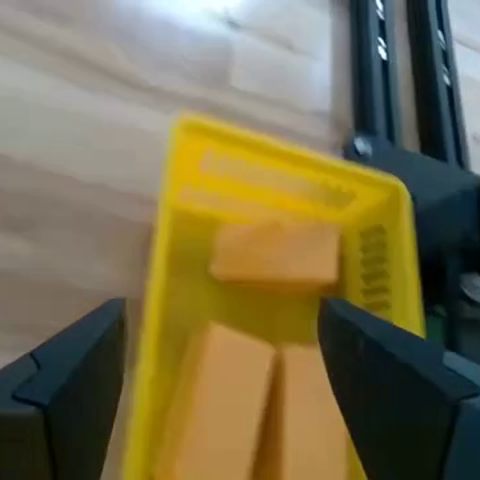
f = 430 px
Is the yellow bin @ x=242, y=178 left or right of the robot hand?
Right
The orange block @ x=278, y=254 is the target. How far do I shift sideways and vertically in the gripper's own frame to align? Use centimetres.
3.2 cm to the right; 2.0 cm down
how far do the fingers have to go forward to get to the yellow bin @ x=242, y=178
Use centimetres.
9.3 cm
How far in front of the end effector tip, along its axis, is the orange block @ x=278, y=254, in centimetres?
9.0 cm
